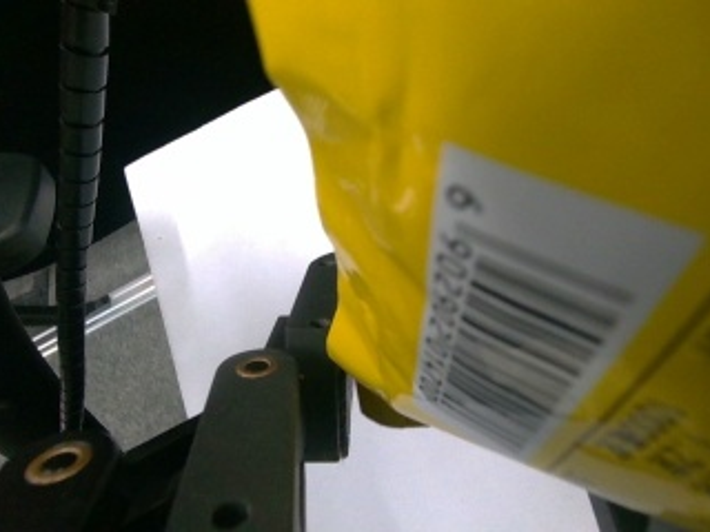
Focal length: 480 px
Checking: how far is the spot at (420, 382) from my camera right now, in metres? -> 0.076
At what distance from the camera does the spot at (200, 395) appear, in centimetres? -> 24.3
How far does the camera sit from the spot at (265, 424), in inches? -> 2.7
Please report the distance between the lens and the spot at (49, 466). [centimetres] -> 6.7
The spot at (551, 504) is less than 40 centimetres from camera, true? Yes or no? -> yes
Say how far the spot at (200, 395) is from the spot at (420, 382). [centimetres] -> 19.3
